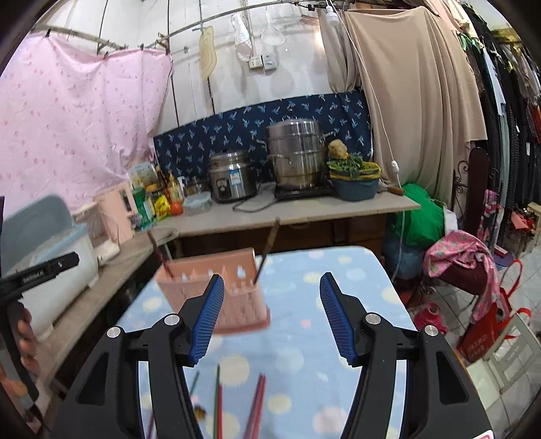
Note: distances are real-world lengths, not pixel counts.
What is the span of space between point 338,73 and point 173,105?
3.787 feet

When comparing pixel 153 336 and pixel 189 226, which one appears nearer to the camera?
pixel 153 336

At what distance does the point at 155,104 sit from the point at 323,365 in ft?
5.259

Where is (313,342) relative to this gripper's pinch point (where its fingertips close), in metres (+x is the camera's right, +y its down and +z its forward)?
(0.071, 0.164, 0.191)

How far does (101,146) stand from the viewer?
0.758 m

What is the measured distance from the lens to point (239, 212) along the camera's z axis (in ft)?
3.068

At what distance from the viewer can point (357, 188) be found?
0.812 m

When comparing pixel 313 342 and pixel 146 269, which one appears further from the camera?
pixel 146 269

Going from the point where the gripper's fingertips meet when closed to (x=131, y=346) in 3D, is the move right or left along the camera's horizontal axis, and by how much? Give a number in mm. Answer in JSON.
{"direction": "left", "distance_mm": 57}

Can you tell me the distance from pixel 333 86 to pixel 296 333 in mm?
1412

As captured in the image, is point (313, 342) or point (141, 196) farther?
point (141, 196)

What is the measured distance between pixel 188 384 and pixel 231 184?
0.918 metres

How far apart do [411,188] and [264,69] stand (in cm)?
119.8

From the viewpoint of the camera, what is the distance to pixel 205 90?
1.173 meters

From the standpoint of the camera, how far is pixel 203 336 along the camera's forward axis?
76 millimetres

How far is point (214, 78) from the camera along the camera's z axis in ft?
3.730

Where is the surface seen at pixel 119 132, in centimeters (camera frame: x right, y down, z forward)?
(-89.9, -55.8, 89.9)

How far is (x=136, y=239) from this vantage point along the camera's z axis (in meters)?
0.762

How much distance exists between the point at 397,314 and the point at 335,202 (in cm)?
61.8

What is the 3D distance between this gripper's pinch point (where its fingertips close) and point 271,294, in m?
0.351

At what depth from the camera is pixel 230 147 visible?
1.243 m

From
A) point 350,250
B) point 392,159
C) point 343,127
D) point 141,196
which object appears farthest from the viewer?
point 343,127

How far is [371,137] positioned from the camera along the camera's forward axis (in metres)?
1.053

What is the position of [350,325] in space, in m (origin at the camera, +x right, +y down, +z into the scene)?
(0.031, 0.039, 0.072)

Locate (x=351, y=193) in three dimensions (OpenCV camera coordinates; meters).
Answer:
(0.333, -0.142, 0.833)

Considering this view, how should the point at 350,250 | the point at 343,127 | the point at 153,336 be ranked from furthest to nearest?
1. the point at 343,127
2. the point at 350,250
3. the point at 153,336

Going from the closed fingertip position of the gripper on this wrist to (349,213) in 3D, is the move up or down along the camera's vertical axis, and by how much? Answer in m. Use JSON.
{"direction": "up", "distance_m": 0.088}
